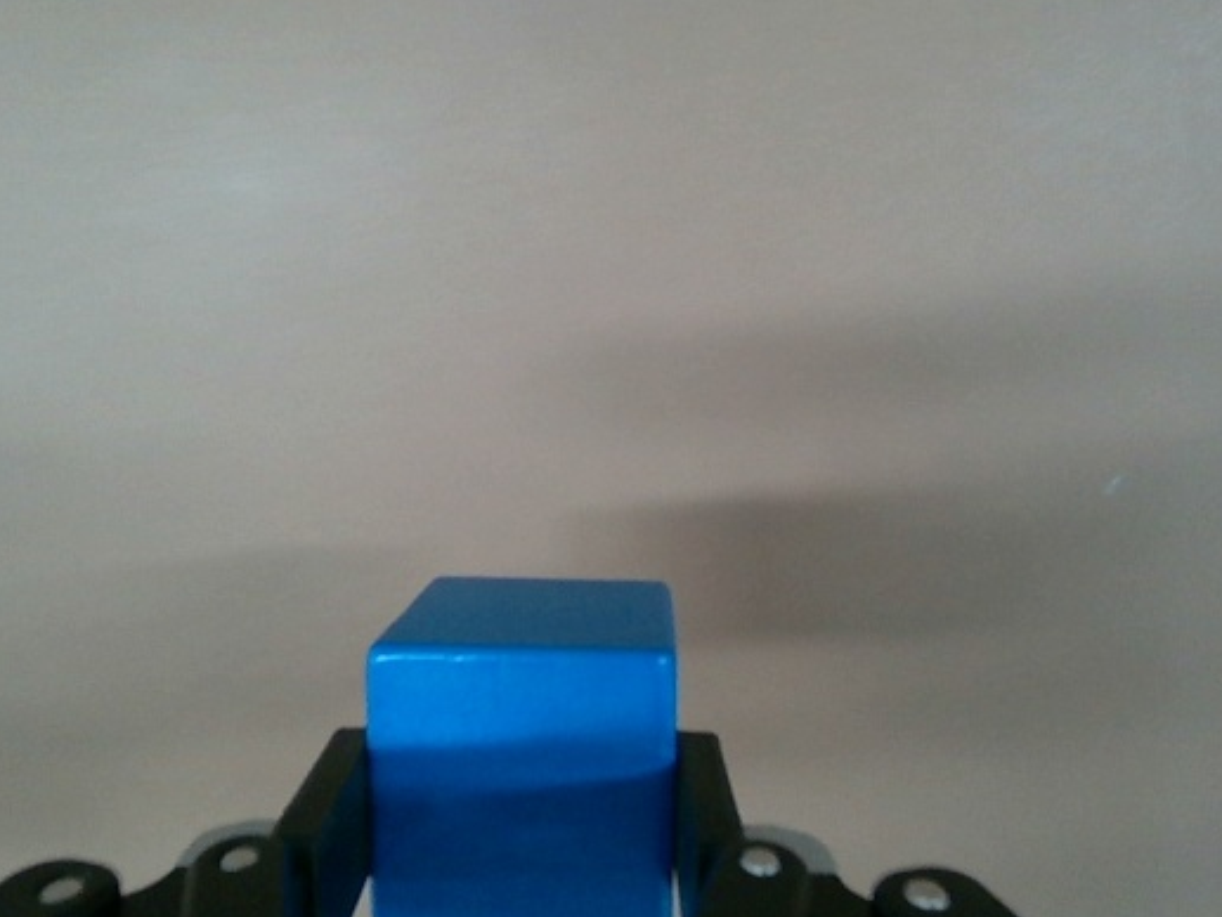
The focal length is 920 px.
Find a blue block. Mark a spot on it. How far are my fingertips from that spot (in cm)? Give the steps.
Where the fingertips would meet: pixel (531, 783), depth ≈ 16.4 cm
Blue block: pixel (523, 759), depth ≈ 14.3 cm
Ahead = object depth - fingertip depth = 14.3 - 16.4 = -2.1 cm
Right of the fingertips ≈ 0.0 cm
Down from the fingertips ≈ -1.1 cm
Straight-line distance = √(ahead² + right² + down²) = √((-2.1)² + 0.0² + (-1.1)²) = 2.4 cm
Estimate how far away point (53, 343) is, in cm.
29.8
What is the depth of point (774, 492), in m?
0.303
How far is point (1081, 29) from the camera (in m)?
0.273
